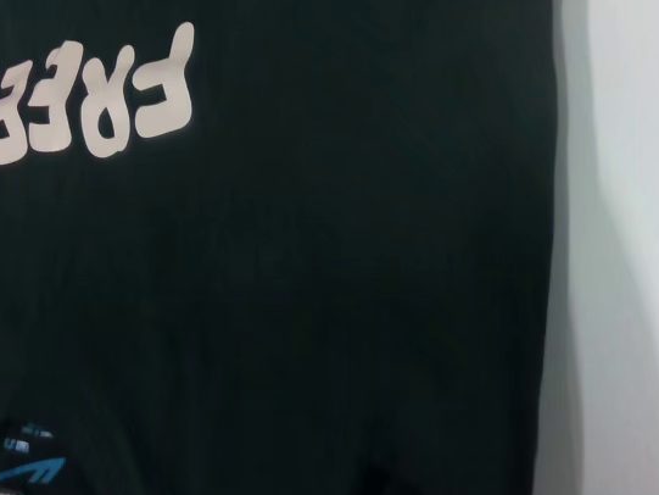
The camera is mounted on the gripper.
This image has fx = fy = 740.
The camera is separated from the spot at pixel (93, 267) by 32 centimetres.
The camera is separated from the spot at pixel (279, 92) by 28 centimetres.
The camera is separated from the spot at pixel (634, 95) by 21 centimetres.
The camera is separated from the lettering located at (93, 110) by 34 centimetres.
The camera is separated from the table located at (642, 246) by 20 centimetres.
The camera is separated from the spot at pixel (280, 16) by 28 centimetres.
